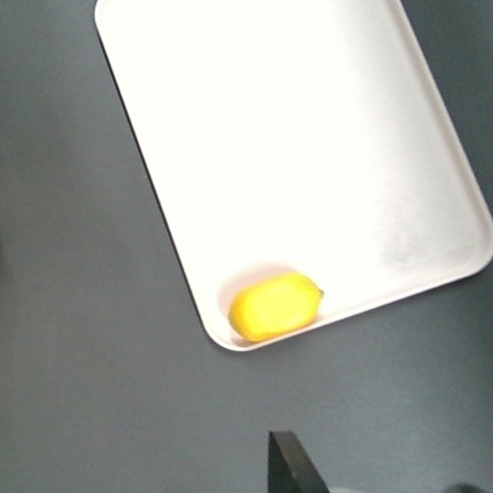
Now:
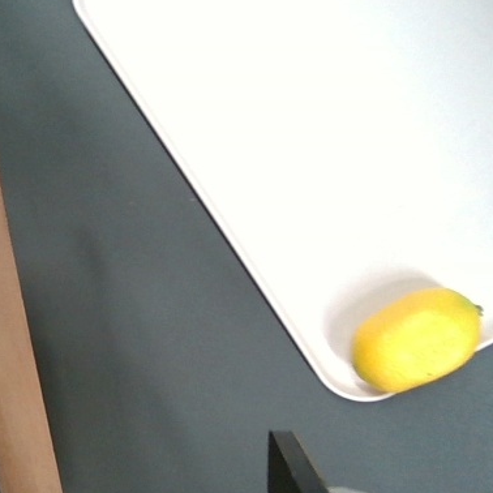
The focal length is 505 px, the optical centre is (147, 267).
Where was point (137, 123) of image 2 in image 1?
[117, 113]
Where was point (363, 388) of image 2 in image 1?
[234, 341]
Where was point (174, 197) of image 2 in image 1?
[130, 173]
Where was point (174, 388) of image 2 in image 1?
[94, 318]
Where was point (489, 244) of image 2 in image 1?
[341, 255]
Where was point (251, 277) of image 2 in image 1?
[172, 244]
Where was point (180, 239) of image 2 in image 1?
[127, 204]
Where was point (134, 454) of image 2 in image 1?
[50, 366]
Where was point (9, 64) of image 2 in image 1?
[34, 47]
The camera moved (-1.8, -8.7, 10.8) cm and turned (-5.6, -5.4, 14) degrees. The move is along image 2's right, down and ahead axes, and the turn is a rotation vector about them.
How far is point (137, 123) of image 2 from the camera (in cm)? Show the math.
Match in image 1: (117, 113)
Lens distortion: small
With the camera's turn undone = (117, 113) rotated by (5.6, 5.4, -14) degrees = (120, 65)
Parallax in y = 65 - 123 = -58 px
Pixels from centre = 65 - 267 = -202 px
Depth = (focal length * move down - pixels from centre * move ahead) / parallax = (505 * (-8.7) - (-202) * 10.8) / (-58) = (-4393.5 - (-2181.6)) / (-58) = -2211.9 / (-58) = 38.1 cm
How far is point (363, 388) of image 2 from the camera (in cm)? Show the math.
Match in image 1: (234, 341)
Lens distortion: small
With the camera's turn undone = (234, 341) rotated by (5.6, 5.4, -14) degrees = (292, 263)
Parallax in y = 263 - 388 = -125 px
Pixels from centre = 263 - 267 = -4 px
Depth = (focal length * move down - pixels from centre * move ahead) / parallax = (505 * (-8.7) - (-4) * 10.8) / (-125) = (-4393.5 - (-43.2)) / (-125) = -4350.3 / (-125) = 34.8 cm
